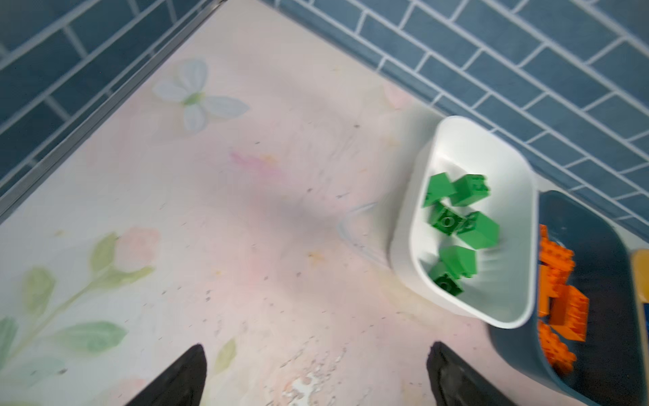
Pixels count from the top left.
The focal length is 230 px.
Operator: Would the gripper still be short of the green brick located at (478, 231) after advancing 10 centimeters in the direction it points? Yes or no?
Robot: Yes.
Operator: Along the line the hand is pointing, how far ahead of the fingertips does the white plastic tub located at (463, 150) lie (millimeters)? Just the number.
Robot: 302
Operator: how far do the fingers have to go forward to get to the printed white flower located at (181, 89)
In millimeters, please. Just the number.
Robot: 289
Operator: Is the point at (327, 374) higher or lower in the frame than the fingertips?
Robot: Lower.
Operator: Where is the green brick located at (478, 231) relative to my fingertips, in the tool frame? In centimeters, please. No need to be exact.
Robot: 23 right, 7 down, 21 forward
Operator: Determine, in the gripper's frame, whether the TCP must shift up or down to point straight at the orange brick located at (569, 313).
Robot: down
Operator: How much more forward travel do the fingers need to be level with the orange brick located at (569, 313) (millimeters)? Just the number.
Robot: 173
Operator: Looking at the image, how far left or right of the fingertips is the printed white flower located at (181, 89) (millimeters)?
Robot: 177 left
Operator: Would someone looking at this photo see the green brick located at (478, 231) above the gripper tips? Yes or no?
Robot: Yes.
